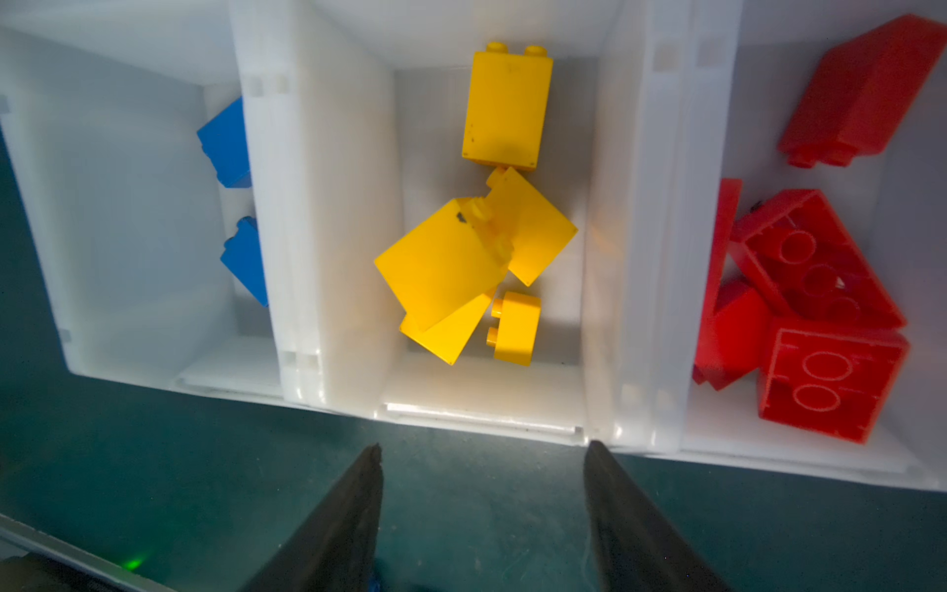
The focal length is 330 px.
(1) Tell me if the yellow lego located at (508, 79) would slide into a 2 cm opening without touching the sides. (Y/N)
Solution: N.
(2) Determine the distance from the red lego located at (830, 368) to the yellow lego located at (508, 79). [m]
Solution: About 0.158 m, straight-line.
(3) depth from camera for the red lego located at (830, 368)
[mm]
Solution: Estimated at 122 mm.
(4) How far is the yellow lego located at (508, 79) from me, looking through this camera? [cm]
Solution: Around 13.1 cm.
